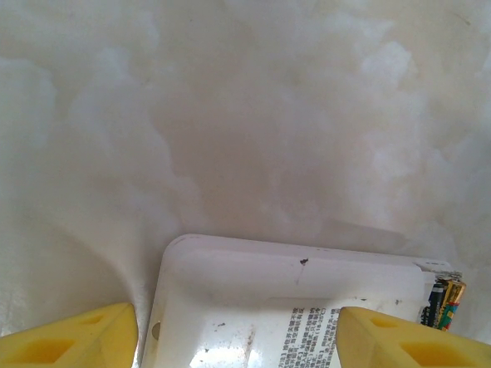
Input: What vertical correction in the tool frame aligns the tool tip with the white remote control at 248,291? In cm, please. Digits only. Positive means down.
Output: -1.0
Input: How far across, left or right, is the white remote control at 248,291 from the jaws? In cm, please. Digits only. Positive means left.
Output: -0.3
